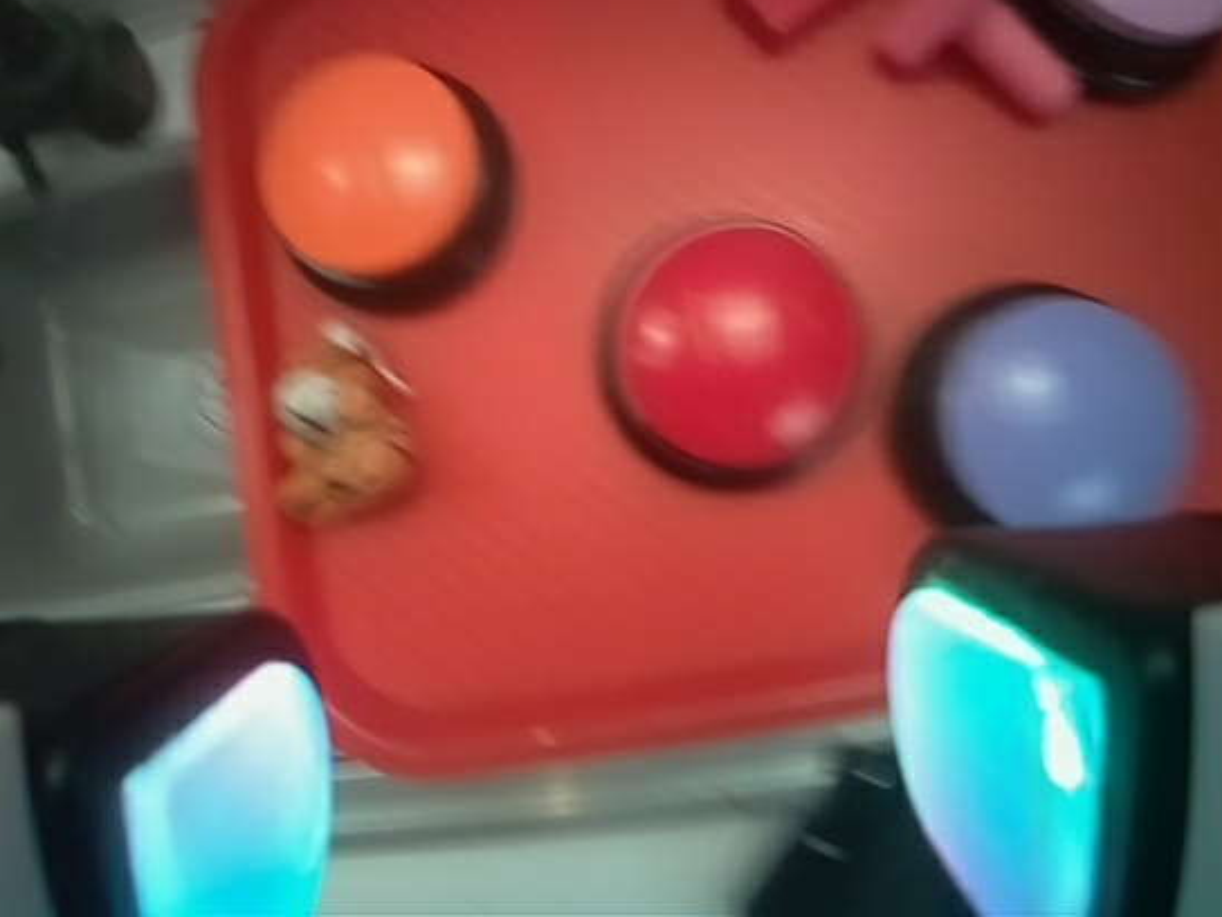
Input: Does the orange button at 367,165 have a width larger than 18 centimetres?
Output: No.
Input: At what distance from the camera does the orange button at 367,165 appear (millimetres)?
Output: 230 millimetres.
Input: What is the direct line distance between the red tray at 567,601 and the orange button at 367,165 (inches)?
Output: 6.1 inches.
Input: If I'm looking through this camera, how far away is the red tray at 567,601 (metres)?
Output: 0.250 metres.
